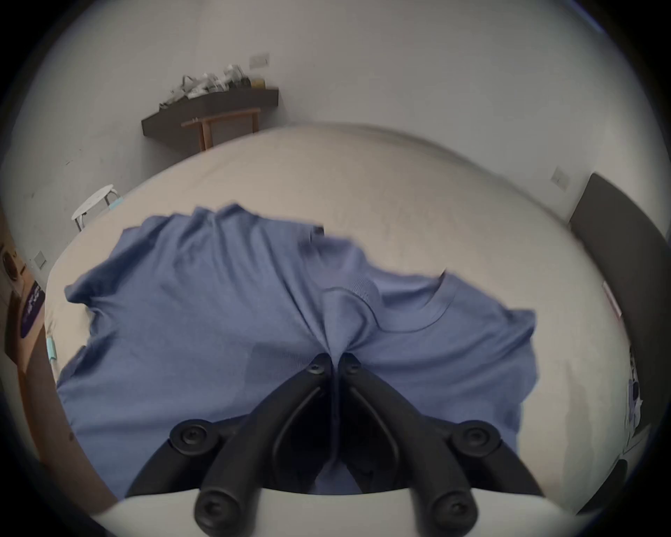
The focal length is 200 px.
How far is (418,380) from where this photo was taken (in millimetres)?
123

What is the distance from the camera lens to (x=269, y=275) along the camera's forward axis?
167 mm

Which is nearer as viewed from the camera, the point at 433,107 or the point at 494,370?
the point at 494,370

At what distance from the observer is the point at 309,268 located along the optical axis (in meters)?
0.176

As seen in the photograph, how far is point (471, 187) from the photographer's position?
0.495m

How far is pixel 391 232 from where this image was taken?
0.252 m

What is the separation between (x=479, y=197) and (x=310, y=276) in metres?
0.557

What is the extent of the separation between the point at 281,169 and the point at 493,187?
814 mm

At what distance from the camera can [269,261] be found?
0.574ft

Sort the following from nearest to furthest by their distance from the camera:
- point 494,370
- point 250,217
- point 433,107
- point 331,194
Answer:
point 494,370 < point 250,217 < point 331,194 < point 433,107

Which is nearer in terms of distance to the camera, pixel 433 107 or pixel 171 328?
pixel 171 328

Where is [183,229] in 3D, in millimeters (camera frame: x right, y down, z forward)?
(-191, -50, 198)

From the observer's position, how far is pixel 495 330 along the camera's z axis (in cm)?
14.7

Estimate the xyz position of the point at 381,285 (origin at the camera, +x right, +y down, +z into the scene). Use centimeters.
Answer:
(3.9, 1.4, 16.6)

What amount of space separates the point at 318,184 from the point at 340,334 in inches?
11.01

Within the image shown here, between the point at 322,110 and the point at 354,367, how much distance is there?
4.607ft

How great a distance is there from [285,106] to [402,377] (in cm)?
154.8

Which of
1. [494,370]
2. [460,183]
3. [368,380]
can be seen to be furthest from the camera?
[460,183]

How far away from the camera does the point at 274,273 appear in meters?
0.167

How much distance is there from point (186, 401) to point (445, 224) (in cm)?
38.8

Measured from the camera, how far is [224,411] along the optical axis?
0.096 m

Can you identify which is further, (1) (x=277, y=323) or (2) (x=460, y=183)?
(2) (x=460, y=183)

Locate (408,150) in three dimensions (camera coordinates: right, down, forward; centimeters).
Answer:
(29.6, -48.3, 68.3)
